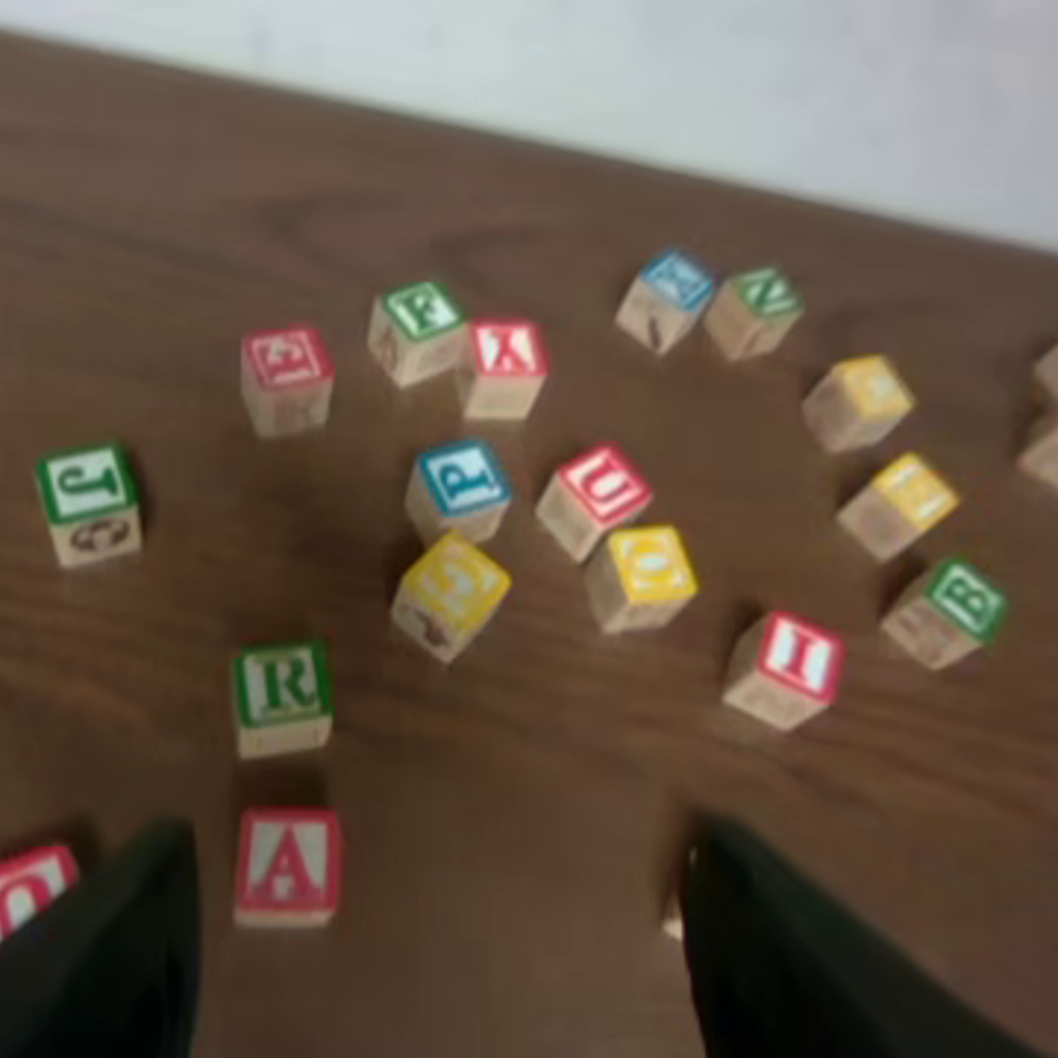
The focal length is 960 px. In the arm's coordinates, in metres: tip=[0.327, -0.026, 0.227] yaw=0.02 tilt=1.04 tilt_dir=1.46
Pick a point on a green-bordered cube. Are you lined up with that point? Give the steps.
Green-bordered cube: at (283, 674)
Spot straight below the gripper: (265, 1048)
Error right in the picture ≈ -0.007 m
Error up in the picture ≈ 0.107 m
Picture right, in the arm's axes = (cos(yaw), sin(yaw)) = (cos(0.02), sin(0.02)) = (1.000, 0.020)
Picture up, in the arm's axes = (-sin(yaw), cos(yaw)) = (-0.020, 1.000)
Move = error right × picture right + error up × picture up = -0.007 × (1.000, 0.020) + 0.107 × (-0.020, 1.000) = (-0.009, 0.107) m
New position = tip + move = (0.327, -0.026) + (-0.009, 0.107) = (0.318, 0.081) m
Distance to move = √((-0.009)² + 0.107²) = 0.107 m
Lined up (within 0.02 m)? 0.107 ≥ 0.02, so no
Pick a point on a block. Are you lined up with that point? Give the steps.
Block: at (86, 483)
Spot straight below the gripper: (265, 1048)
Error right in the picture ≈ -0.083 m
Error up in the picture ≈ 0.172 m
Picture right, in the arm's axes = (cos(yaw), sin(yaw)) = (cos(0.02), sin(0.02)) = (1.000, 0.020)
Picture up, in the arm's axes = (-sin(yaw), cos(yaw)) = (-0.020, 1.000)
Move = error right × picture right + error up × picture up = -0.083 × (1.000, 0.020) + 0.172 × (-0.020, 1.000) = (-0.086, 0.170) m
New position = tip + move = (0.327, -0.026) + (-0.086, 0.170) = (0.241, 0.144) m
Distance to move = √((-0.086)² + 0.170²) = 0.191 m
Lined up (within 0.02 m)? 0.191 ≥ 0.02, so no
